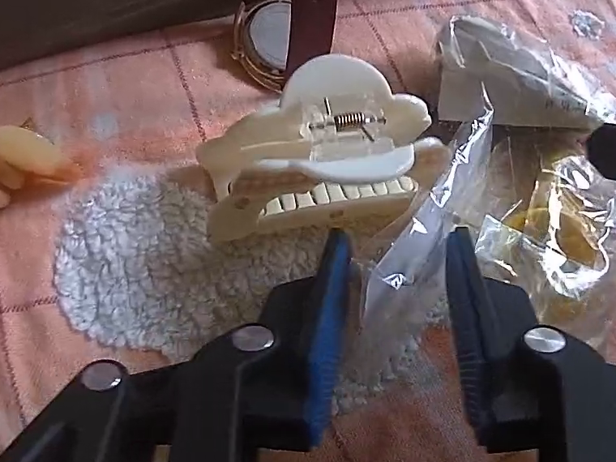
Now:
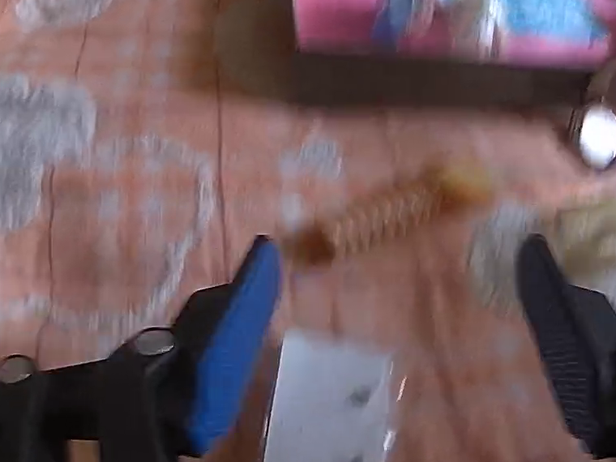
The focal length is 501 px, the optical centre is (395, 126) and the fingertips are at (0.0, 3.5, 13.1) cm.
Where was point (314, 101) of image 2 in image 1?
out of view
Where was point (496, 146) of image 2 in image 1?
[114, 88]
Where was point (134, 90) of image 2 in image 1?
out of view
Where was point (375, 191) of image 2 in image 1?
out of view
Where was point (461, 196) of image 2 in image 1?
[29, 172]
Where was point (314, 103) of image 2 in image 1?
out of view
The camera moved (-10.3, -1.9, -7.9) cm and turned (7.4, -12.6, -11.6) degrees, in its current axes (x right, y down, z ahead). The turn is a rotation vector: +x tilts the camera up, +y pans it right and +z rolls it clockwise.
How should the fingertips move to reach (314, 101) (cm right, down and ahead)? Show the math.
Match in image 1: out of view, so can't triangulate
Depth ≈ 22.8 cm
Right of the camera = (x - centre x) × depth / focal length = (314 - 395) × 22.8 / 501 = -3.7 cm
Down from the camera = (y - centre y) × depth / focal length = (101 - 126) × 22.8 / 501 = -1.1 cm
Offset = (right, down, depth) - fingertips = (-3.7, -1.1, 22.8) - (0.0, 3.5, 13.1) = (-3.7, -4.6, 9.7) cm
Between the fingers? no
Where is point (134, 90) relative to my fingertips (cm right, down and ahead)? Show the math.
Match in image 1: out of view, so can't triangulate
Depth ≈ 21.4 cm
Right of the camera ≈ -12.4 cm
Down from the camera ≈ -1.7 cm
Offset = (right, down, depth) - fingertips = (-12.4, -1.7, 21.4) - (0.0, 3.5, 13.1) = (-12.4, -5.2, 8.3) cm
Between the fingers? no
